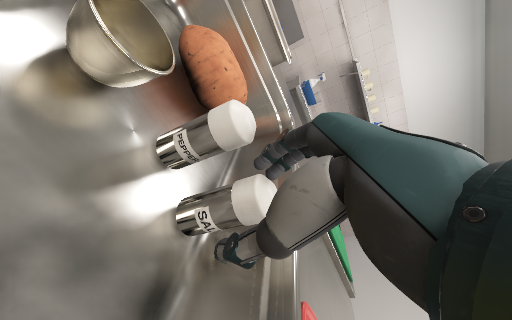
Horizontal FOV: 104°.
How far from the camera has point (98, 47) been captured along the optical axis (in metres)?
0.137

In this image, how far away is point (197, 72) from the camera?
263mm

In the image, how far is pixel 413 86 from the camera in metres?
2.369

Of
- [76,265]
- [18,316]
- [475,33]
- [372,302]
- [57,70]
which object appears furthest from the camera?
[372,302]

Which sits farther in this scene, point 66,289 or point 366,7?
point 366,7

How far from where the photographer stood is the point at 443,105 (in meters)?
2.412

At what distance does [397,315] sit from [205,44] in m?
3.609

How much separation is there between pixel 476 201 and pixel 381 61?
9.438ft

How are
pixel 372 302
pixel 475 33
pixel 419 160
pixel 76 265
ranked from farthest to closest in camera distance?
pixel 372 302 → pixel 475 33 → pixel 76 265 → pixel 419 160

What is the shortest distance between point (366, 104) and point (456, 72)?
1.032 m

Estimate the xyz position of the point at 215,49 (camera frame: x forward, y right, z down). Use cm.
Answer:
(26.0, -5.2, -14.3)

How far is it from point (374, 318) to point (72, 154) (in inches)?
142.45

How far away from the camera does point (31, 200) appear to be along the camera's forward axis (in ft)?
0.384

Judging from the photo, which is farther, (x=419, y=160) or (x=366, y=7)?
(x=366, y=7)

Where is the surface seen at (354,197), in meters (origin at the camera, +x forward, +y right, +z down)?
(0.068, 0.033, 0.013)

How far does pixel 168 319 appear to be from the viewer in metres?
0.164

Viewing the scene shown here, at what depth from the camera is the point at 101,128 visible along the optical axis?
6.52 inches

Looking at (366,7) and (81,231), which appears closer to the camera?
(81,231)

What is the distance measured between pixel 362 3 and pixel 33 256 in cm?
285.0

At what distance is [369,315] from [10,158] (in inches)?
143.86

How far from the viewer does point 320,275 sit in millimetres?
661

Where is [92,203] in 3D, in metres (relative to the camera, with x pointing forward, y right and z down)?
(0.144, -0.117, 0.031)

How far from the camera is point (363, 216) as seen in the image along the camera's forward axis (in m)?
0.065
